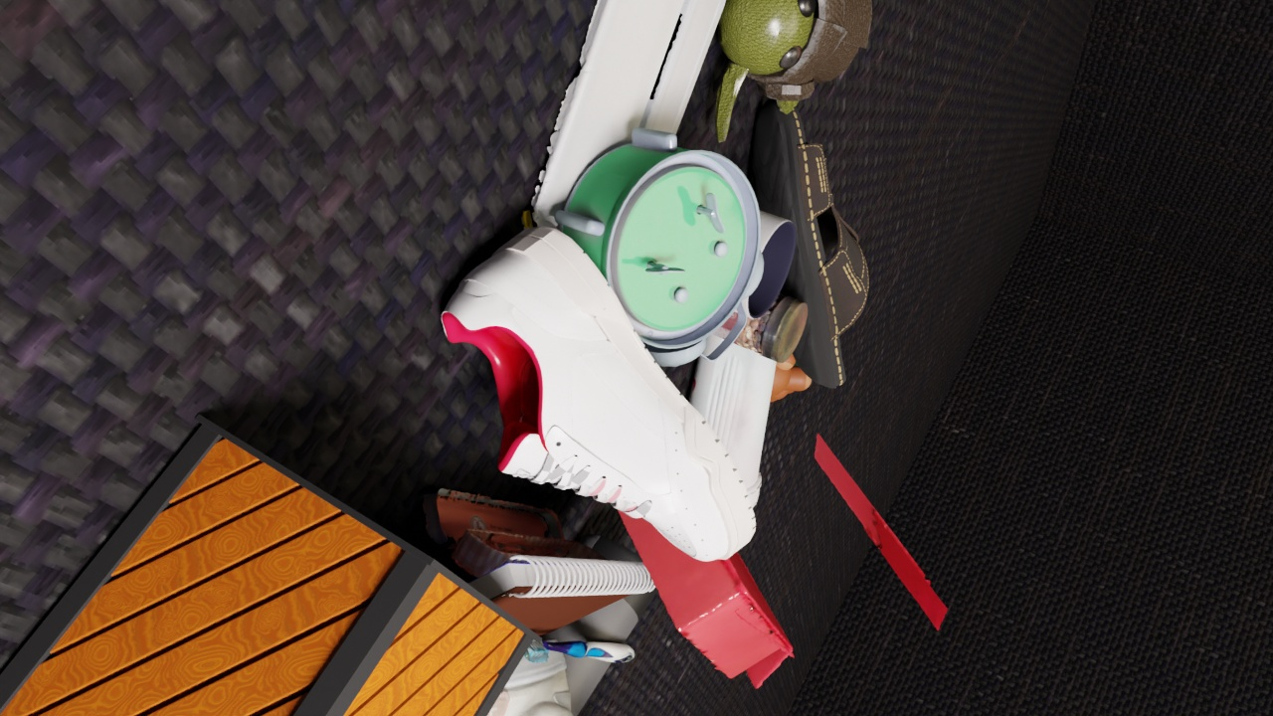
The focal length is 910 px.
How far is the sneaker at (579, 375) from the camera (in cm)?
54.0
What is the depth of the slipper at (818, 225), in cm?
80.9
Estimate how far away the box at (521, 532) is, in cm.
63.9
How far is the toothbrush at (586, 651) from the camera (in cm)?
68.9
